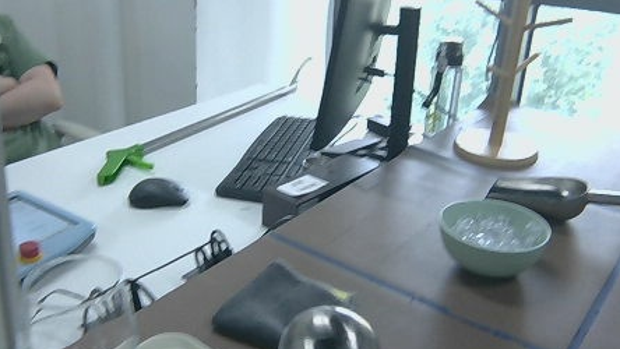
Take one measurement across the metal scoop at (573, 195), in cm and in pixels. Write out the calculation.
Actual size: about 4.4 cm
Opposite edges: (573, 179), (573, 215)
Size in the image = 215 - 179 = 36 px
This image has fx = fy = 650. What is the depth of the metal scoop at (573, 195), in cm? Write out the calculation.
Depth = focal length * actual size / size in the image = 650 * 4.4 / 36 = 79.4 cm
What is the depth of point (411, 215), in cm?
79.8
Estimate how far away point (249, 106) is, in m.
1.301
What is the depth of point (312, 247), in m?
0.734
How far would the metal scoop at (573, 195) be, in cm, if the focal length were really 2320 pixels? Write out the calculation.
Depth = focal length * actual size / size in the image = 2320 * 4.4 / 36 = 283.6 cm
